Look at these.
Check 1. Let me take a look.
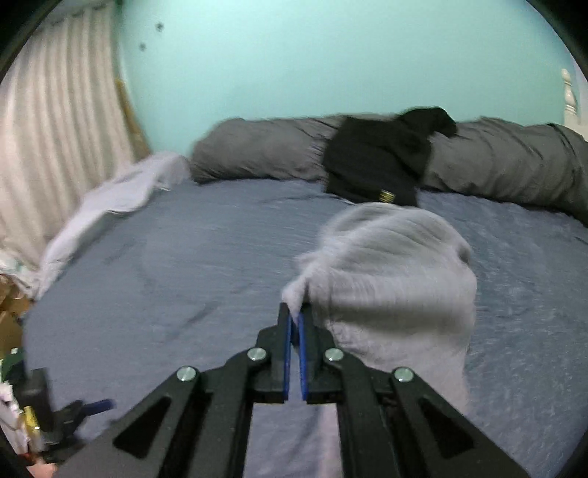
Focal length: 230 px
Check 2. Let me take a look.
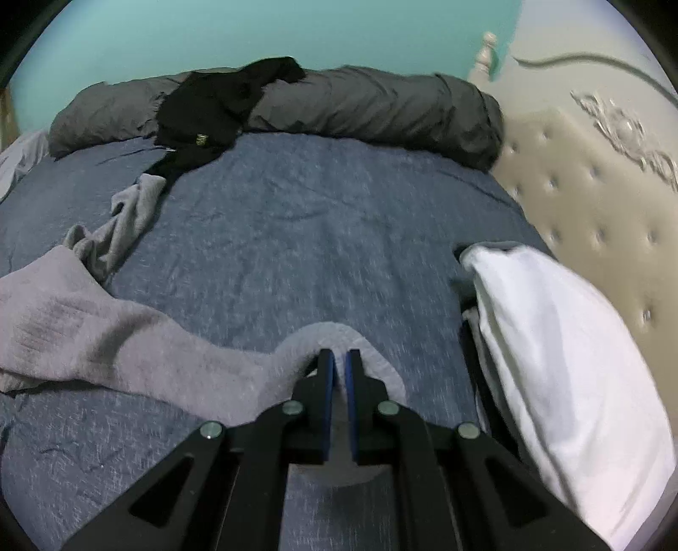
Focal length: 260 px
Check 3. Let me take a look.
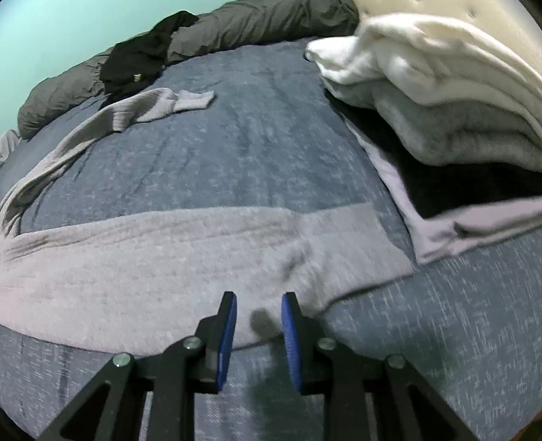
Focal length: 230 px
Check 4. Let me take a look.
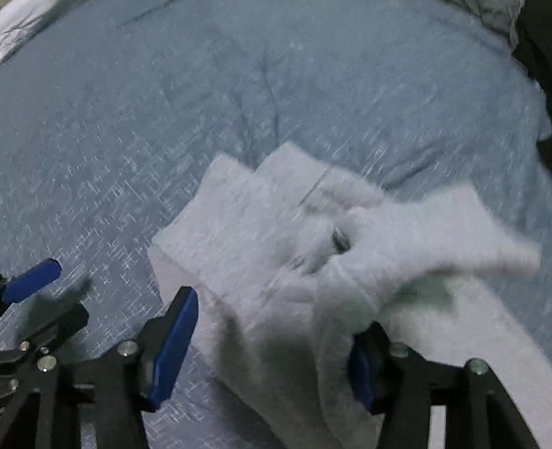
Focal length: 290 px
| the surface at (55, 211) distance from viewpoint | 23.1 centimeters |
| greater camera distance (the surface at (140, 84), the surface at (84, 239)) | the surface at (140, 84) |
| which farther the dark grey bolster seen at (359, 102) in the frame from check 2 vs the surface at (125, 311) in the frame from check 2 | the dark grey bolster seen at (359, 102) in the frame from check 2 |
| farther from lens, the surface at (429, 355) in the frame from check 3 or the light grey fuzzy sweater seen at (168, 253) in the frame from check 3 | the light grey fuzzy sweater seen at (168, 253) in the frame from check 3 |
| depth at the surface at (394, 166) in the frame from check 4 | 24.9 centimeters |
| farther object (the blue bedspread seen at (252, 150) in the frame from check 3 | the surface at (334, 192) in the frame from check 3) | the blue bedspread seen at (252, 150) in the frame from check 3 |
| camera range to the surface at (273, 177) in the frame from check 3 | 26.0 centimeters |
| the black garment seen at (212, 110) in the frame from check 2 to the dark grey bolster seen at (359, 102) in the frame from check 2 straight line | 42.1 centimeters |
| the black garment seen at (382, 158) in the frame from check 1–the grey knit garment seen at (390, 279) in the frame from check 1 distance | 52.9 centimeters |
